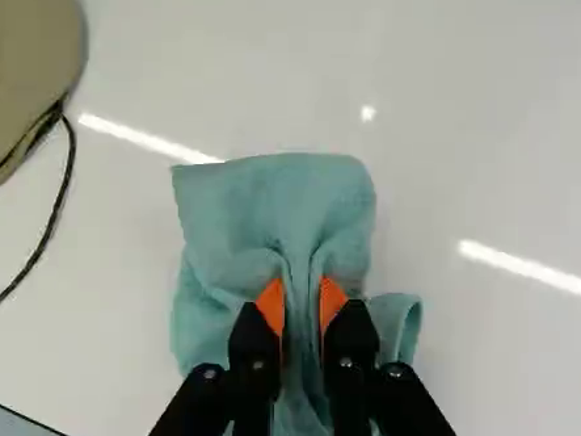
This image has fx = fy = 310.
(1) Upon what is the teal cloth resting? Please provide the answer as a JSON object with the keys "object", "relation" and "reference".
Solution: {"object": "teal cloth", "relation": "on", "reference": "white glossy surface"}
(2) Along the viewing direction, how far away is the surface at (526, 373)?
Solution: 203 millimetres
(3) Is the camera more than 500 millimetres away from the surface at (293, 146)?
Solution: no
(4) What is the depth value of the tan hat located at (32, 28)?
Solution: 307 millimetres
(5) How far from the camera would you say the white table located at (523, 147) is?
Solution: 268 millimetres
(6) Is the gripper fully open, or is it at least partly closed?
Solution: The gripper is at least partly closed, with its orange tips near each other.
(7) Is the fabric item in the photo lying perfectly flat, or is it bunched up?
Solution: The fabric item is bunched up.
